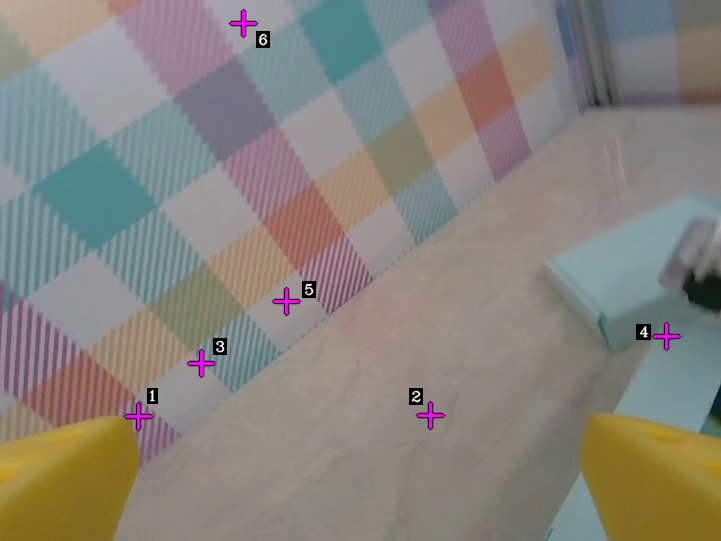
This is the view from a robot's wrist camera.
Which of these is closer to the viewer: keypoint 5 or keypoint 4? Keypoint 4
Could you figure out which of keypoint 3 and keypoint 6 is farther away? Keypoint 3
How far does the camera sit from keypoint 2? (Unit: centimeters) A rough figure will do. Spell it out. Forty-two centimetres
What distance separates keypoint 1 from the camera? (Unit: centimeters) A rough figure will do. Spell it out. Fifty-seven centimetres
